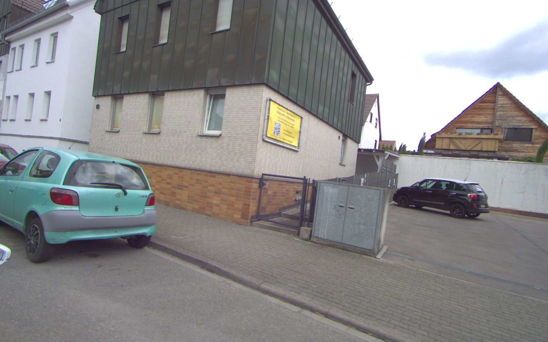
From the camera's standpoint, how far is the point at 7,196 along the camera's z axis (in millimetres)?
4226

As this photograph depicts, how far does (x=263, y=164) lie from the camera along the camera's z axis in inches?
290

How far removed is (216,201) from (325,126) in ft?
17.2

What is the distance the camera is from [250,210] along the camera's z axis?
7.05m

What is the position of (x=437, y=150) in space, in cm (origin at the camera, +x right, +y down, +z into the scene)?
(1446, -238, 2513)

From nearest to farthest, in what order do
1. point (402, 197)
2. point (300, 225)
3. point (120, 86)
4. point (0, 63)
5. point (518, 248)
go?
point (300, 225), point (518, 248), point (120, 86), point (402, 197), point (0, 63)

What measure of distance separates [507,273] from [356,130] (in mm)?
9519

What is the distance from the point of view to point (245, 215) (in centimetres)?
708

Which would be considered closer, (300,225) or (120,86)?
(300,225)

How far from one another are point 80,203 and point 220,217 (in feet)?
13.1

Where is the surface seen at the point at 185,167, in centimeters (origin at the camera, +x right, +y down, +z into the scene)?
(-266, -33, 836)

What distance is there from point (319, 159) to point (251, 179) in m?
4.21

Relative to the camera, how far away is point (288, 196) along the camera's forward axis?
28.3 ft

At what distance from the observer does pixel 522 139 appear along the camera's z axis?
88.5ft

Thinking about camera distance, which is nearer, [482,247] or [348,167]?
[482,247]

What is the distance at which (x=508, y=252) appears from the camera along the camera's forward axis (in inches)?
275

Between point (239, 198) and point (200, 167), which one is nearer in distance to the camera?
point (239, 198)

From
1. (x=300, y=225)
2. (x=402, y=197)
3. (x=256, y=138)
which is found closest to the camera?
(x=300, y=225)

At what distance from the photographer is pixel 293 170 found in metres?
8.82

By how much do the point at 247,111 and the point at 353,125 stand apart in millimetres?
7611

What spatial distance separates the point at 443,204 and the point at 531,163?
37.2 feet

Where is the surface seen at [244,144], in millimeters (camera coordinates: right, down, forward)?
(-785, -863, 7278)

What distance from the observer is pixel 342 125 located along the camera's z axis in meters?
12.0
